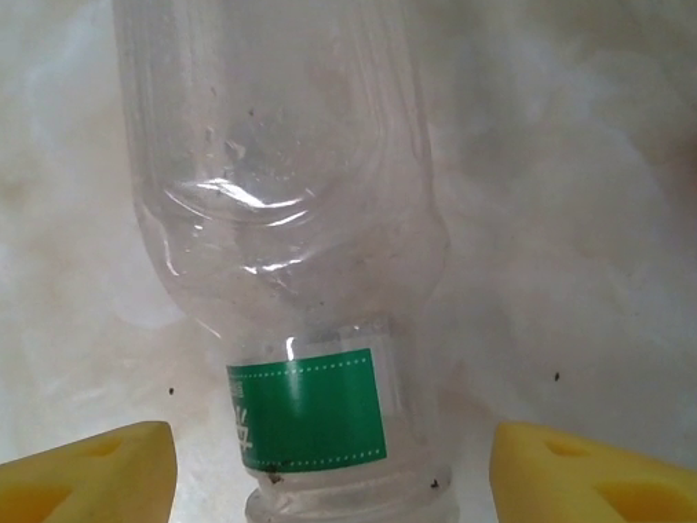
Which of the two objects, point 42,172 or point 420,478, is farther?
point 42,172

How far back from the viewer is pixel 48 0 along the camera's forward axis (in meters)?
0.16

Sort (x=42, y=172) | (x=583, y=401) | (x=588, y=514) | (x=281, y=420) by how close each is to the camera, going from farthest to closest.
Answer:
1. (x=42, y=172)
2. (x=583, y=401)
3. (x=281, y=420)
4. (x=588, y=514)

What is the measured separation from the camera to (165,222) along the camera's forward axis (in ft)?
0.48

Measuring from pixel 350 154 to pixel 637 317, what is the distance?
3.18 inches

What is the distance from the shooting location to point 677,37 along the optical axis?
14.1 cm

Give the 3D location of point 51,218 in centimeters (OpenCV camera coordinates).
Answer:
(-8.4, -1.2, 15.0)

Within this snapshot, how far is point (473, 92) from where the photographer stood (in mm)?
144

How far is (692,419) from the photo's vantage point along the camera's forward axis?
0.13m

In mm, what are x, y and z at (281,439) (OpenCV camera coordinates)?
(-11, 30, 92)

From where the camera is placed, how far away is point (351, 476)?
0.09 m

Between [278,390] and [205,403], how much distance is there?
0.05 metres

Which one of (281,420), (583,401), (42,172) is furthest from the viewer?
(42,172)

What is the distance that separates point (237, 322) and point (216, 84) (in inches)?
2.65

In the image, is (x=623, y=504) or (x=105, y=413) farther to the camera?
(x=105, y=413)

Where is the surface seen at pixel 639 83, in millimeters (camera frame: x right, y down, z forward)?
(75, -46, 140)

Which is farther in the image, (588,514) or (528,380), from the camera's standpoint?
(528,380)

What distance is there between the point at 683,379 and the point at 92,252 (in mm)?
153

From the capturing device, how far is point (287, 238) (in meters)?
0.14

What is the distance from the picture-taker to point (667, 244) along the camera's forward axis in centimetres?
13.3

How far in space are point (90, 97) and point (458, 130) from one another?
0.11 metres

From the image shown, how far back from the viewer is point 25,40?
0.524 ft

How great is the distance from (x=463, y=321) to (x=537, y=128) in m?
0.05
